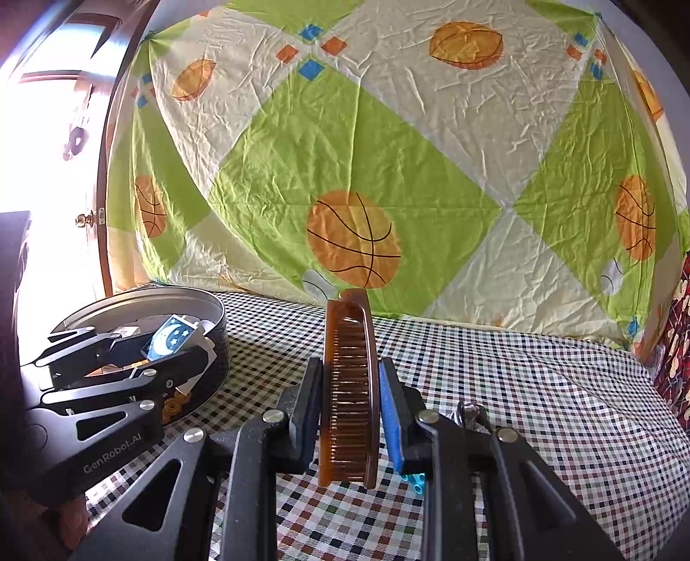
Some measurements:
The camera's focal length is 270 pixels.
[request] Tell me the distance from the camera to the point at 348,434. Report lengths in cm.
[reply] roughly 9.9 cm
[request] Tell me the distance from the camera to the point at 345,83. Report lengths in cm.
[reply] roughly 32.4 cm
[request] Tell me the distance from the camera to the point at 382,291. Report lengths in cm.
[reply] roughly 43.7 cm
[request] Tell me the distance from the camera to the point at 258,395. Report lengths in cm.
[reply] roughly 25.0 cm
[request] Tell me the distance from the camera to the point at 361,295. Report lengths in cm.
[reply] roughly 13.9 cm
